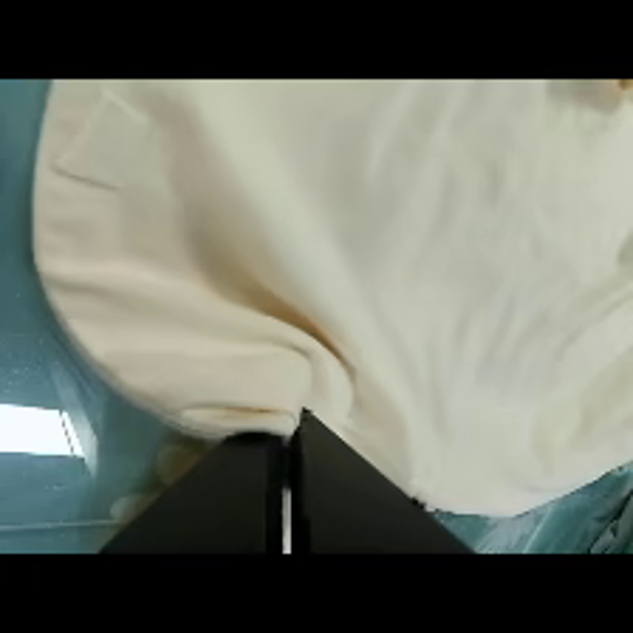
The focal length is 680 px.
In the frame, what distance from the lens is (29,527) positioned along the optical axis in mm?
185

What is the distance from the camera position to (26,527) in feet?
0.606
